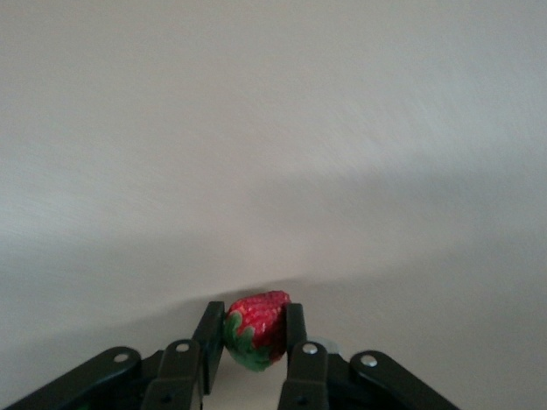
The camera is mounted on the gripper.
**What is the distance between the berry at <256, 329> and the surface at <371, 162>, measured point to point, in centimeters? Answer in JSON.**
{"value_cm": 11.1}

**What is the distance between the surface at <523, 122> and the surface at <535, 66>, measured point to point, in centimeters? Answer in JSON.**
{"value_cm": 3.5}

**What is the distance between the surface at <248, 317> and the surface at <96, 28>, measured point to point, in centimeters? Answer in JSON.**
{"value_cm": 16.7}

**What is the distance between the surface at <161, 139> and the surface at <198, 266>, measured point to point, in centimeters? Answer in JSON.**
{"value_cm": 7.1}

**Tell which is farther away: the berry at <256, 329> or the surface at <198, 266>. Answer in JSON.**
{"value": "surface at <198, 266>"}

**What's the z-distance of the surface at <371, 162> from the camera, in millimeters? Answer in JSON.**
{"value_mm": 193}

